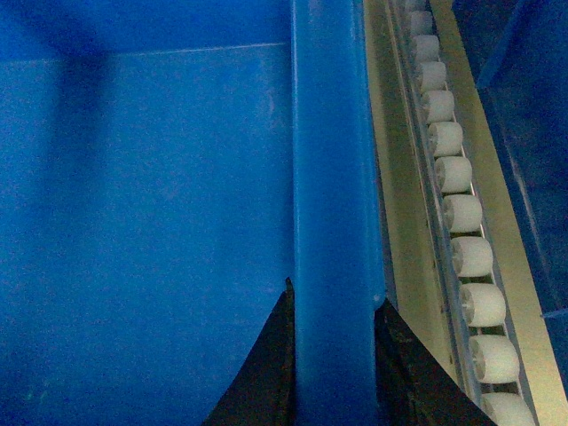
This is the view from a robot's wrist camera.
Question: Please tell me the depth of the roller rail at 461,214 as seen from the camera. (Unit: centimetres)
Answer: 25.9 cm

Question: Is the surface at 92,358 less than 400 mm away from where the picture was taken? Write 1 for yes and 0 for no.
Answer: 1

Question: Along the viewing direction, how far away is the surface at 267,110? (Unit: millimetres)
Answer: 265 mm

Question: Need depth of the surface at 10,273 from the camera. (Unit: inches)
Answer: 8.7 in

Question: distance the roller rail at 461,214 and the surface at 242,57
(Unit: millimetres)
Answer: 205 mm

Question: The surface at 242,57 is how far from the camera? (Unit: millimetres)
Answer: 277 mm

